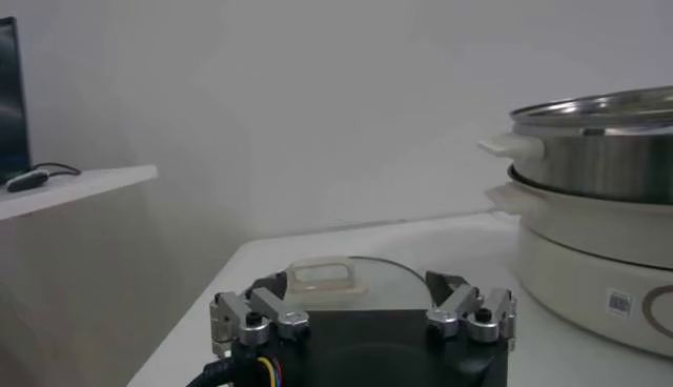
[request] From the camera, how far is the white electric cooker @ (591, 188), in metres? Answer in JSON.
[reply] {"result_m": 0.291}
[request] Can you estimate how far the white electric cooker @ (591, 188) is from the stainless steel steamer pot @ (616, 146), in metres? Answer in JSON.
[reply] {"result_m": 0.040}
